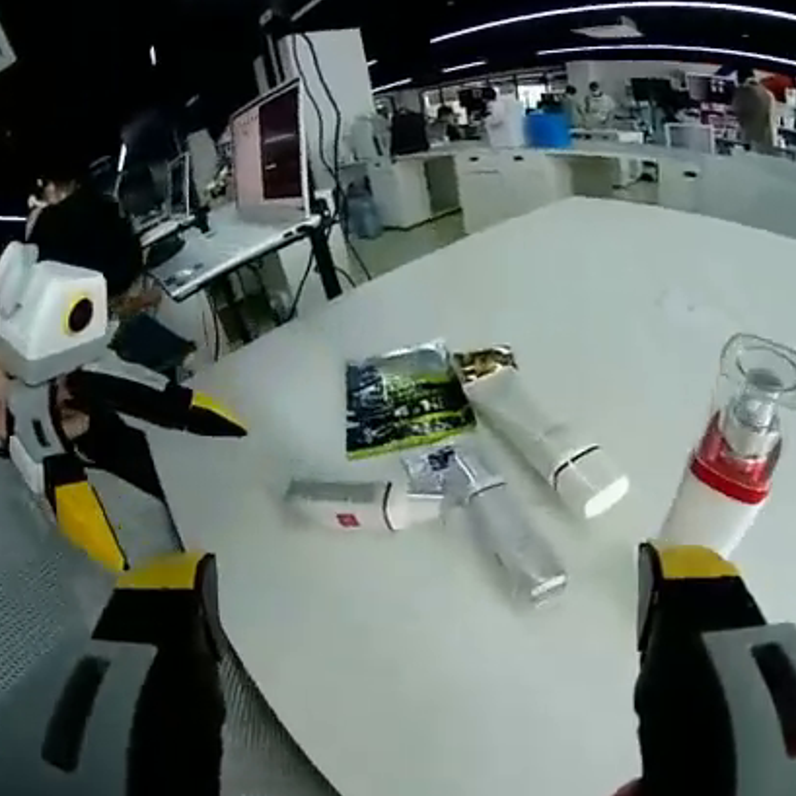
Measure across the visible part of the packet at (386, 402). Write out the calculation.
Actual size ≈ 11.5 cm
Edge pixels: (347, 412), (461, 386)
Apparent size = √((461 − 347)² + (412 − 386)²) = 117 px
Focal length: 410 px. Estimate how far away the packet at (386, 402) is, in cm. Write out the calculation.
Depth = focal length × actual size ÷ apparent size = 410 × 11.5 ÷ 117 = 40.3 cm
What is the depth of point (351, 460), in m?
0.341
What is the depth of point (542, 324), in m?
0.479
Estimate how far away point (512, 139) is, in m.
2.512
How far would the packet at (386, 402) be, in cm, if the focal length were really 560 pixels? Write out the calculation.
Depth = focal length × actual size ÷ apparent size = 560 × 11.5 ÷ 117 = 55.0 cm
